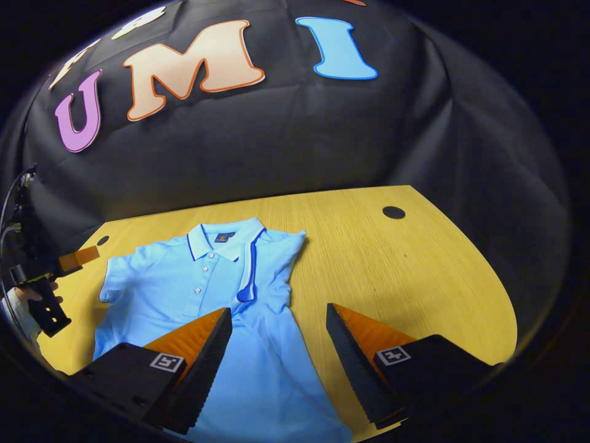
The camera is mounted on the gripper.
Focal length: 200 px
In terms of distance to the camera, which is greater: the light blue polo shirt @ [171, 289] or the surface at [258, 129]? The surface at [258, 129].
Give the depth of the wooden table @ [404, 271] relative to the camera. 28.0 centimeters.
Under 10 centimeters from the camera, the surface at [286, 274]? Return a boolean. False
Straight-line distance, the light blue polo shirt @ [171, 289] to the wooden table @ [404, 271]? 39.5 centimeters.
